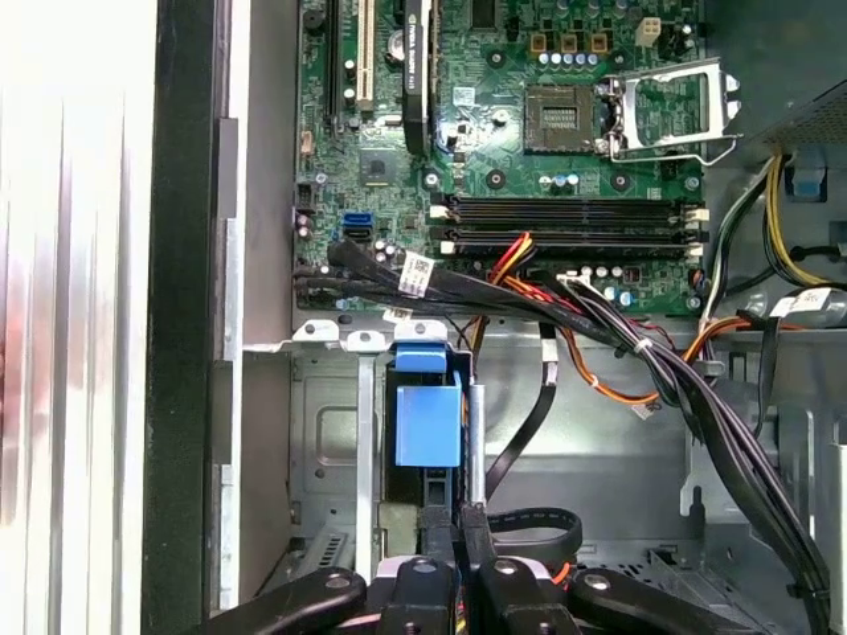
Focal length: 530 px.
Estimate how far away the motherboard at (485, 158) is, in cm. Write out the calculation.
Real size ≈ 22.9 cm
Edges: (298, 158), (690, 158)
Size in the image = 690 − 298 = 392 px
Distance from the camera = focal length × real size / size in the image = 530 × 22.9 / 392 = 31.0 cm
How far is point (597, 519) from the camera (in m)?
0.33
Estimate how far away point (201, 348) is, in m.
0.16
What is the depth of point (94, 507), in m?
0.33
